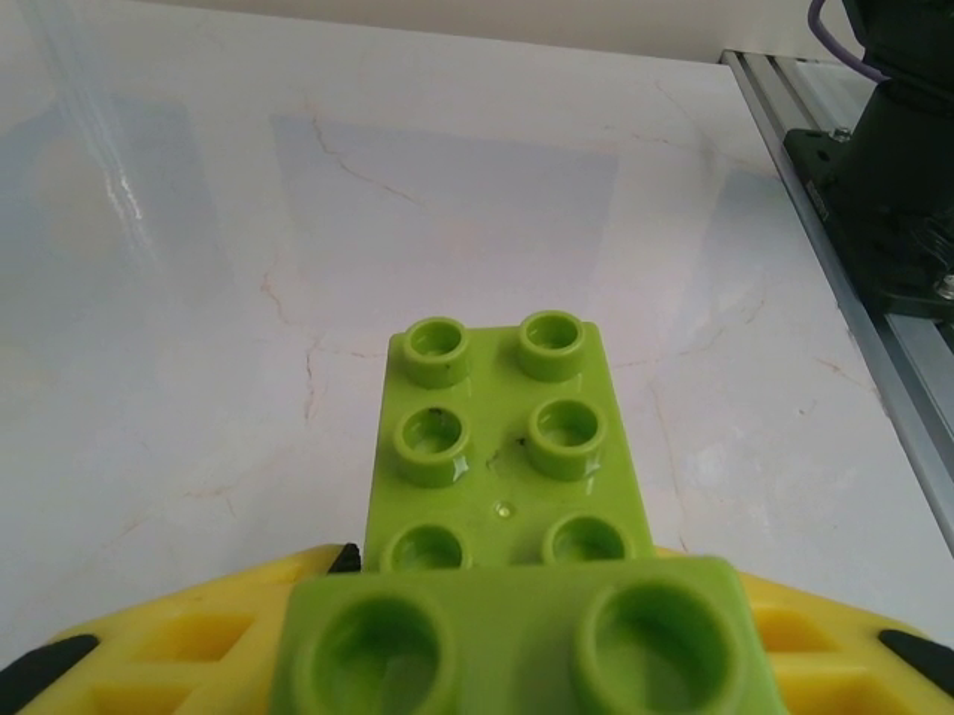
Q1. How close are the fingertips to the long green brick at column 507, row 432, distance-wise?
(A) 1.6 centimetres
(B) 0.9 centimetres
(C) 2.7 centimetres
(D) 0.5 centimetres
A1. (C) 2.7 centimetres

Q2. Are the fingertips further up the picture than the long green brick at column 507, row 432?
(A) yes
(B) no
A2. (B) no

